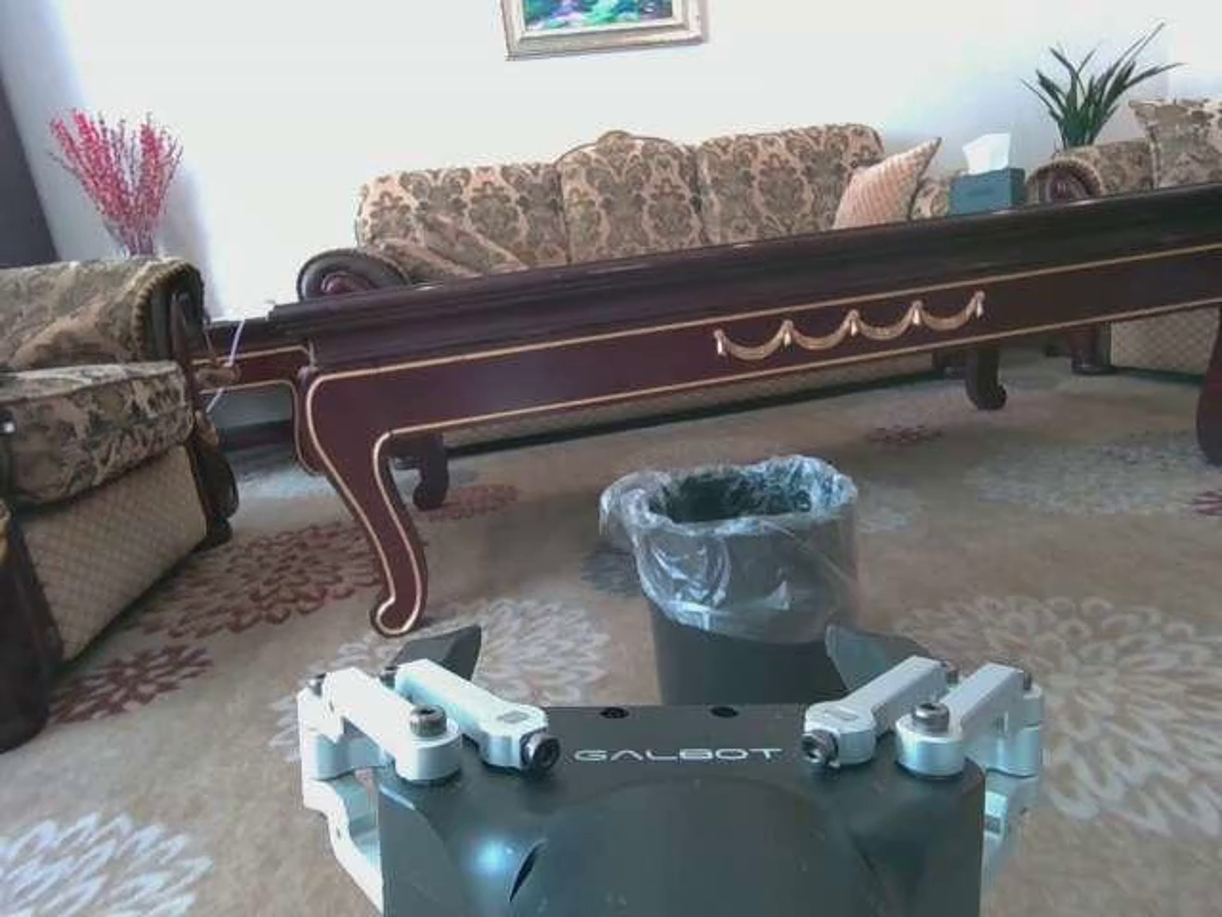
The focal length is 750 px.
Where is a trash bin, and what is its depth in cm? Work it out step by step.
Location: (736, 556)
Edge pixels: (638, 578), (856, 578)
Span in pixels = 856 - 638 = 218 px
Real span ≈ 20.6 cm
Distance = focal length * real span / span in pixels = 750 * 20.6 / 218 = 70.9 cm
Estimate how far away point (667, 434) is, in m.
2.295
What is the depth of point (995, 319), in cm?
122.4
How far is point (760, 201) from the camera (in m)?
2.873
